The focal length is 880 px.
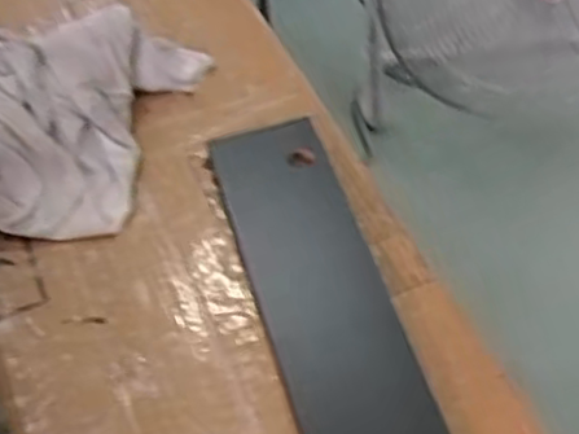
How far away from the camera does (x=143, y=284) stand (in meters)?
0.443

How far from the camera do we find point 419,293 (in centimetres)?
44.0

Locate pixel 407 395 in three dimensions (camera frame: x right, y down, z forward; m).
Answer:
(0.101, 0.153, 0.756)

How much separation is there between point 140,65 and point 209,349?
0.186 meters

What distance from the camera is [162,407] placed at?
407 mm

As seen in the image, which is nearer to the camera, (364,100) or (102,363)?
(102,363)

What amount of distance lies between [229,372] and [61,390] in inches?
3.17

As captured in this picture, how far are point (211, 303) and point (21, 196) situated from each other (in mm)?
123

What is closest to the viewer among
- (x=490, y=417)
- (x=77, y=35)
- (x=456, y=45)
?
(x=490, y=417)

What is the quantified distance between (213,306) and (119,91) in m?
0.149

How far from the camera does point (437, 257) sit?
5.039ft

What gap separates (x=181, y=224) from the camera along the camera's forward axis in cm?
45.9

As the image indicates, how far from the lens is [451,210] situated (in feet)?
5.057

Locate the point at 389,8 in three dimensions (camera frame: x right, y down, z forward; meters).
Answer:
(0.157, -0.331, 1.415)

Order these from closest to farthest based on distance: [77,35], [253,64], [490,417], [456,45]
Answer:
[490,417]
[77,35]
[253,64]
[456,45]

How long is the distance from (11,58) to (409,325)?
9.96 inches

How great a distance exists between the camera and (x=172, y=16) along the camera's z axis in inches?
22.98

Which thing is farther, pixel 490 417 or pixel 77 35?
pixel 77 35

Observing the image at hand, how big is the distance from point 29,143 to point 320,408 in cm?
38.3

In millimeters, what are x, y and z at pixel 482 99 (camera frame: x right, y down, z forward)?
(324, -198, 1511)

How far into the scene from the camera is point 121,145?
0.490 meters

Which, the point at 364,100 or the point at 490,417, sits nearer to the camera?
the point at 490,417

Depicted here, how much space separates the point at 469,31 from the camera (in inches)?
57.34
